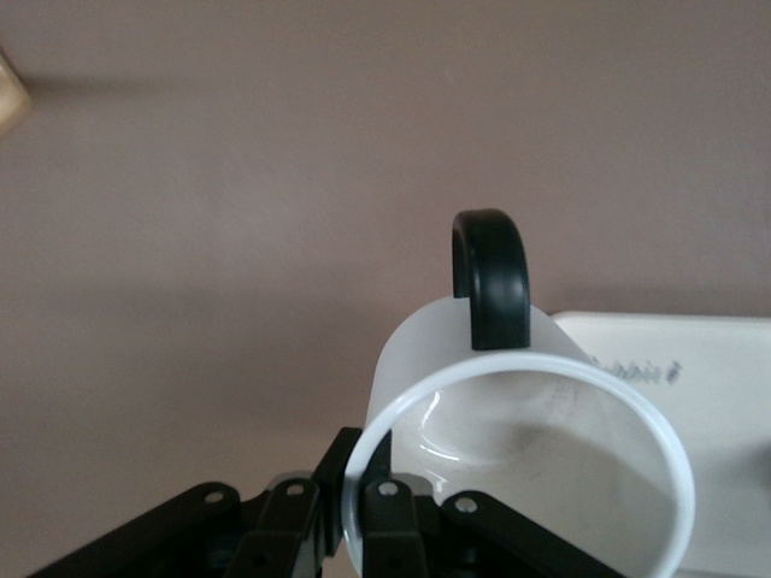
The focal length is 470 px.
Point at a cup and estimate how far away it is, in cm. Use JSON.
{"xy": [521, 422], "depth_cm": 19.5}
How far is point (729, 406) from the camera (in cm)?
35.1
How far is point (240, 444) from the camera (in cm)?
42.0
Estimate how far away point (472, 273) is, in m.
0.126
